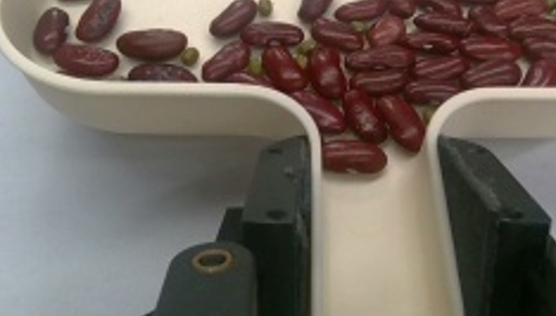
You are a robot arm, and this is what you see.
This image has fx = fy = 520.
What's the camera depth reading for the spot at pixel <200, 122> (centimeters)?
10.4

What depth would a depth sensor at the camera report for the spot at pixel <547, 108> (centimeters)?
9.3

What's the camera depth reading for the spot at pixel <521, 39> (centimeters)?
11.9

Between the spot at pixel <478, 181> and the spot at pixel <96, 148>, which is at greater depth?
spot at pixel <96, 148>

i need the depth for the spot at pixel <196, 22>
Measure in centimeters.
13.9

